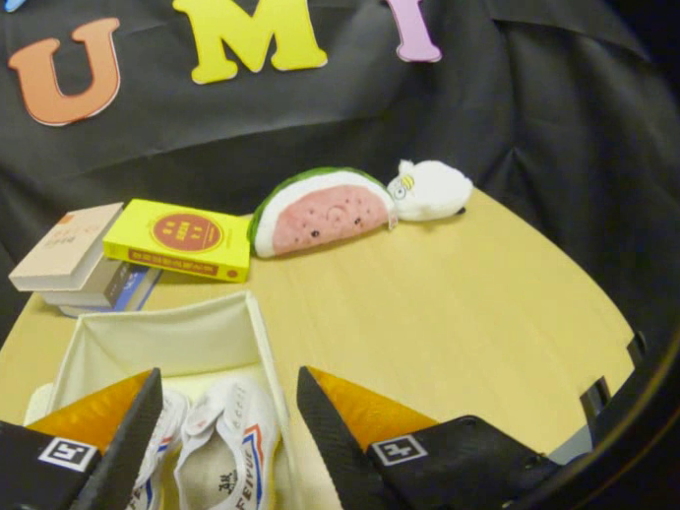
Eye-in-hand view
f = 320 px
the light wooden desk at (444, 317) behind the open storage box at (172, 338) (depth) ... 17.7 cm
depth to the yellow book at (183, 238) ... 51.1 cm
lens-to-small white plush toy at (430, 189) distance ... 65.1 cm
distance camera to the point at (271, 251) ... 59.0 cm
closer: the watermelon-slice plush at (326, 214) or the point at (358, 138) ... the watermelon-slice plush at (326, 214)
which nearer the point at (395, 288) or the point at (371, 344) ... the point at (371, 344)
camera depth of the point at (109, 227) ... 49.4 cm
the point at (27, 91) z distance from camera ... 38.1 cm
